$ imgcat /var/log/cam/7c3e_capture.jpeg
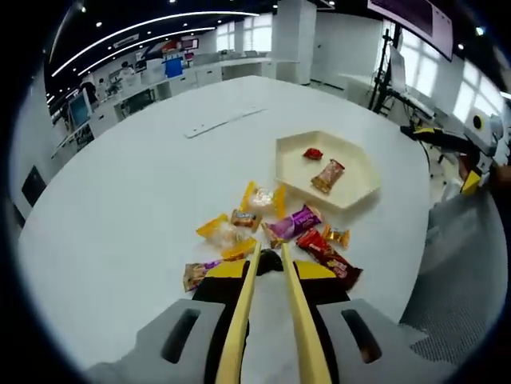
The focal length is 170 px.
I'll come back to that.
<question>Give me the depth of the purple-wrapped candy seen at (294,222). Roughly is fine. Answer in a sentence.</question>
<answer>The z-distance from the camera to the purple-wrapped candy seen at (294,222) is 220 mm.</answer>
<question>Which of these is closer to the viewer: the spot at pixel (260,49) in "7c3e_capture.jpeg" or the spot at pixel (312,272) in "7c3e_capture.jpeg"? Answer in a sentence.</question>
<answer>Of the two, the spot at pixel (260,49) in "7c3e_capture.jpeg" and the spot at pixel (312,272) in "7c3e_capture.jpeg", the one nearest the camera is the spot at pixel (312,272) in "7c3e_capture.jpeg".</answer>
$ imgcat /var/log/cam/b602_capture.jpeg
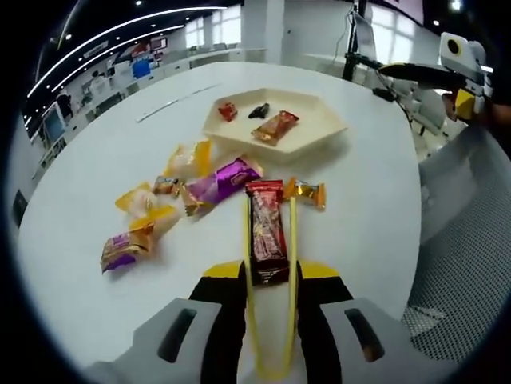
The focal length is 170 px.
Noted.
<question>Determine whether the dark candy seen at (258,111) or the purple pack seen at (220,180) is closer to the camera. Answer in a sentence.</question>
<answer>Of the dark candy seen at (258,111) and the purple pack seen at (220,180), nearest the camera position is the purple pack.</answer>
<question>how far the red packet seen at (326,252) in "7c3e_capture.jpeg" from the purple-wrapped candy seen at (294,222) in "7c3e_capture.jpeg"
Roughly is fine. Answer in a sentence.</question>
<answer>The segment joining the red packet seen at (326,252) in "7c3e_capture.jpeg" and the purple-wrapped candy seen at (294,222) in "7c3e_capture.jpeg" has a length of 59 mm.</answer>
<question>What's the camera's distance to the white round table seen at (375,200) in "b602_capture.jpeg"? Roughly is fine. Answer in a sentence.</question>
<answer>From the lens, the white round table seen at (375,200) in "b602_capture.jpeg" is about 166 mm away.</answer>
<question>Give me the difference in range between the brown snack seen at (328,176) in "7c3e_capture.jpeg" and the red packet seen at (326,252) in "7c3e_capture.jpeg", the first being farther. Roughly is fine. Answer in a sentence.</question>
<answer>Subtracting the depth of the red packet seen at (326,252) in "7c3e_capture.jpeg" from that of the brown snack seen at (328,176) in "7c3e_capture.jpeg" gives 88 mm.</answer>
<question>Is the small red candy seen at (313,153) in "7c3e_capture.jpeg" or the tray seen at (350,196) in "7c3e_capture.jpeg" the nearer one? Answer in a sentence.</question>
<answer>Weighing the small red candy seen at (313,153) in "7c3e_capture.jpeg" against the tray seen at (350,196) in "7c3e_capture.jpeg" for camera distance, the nearer is the tray.</answer>
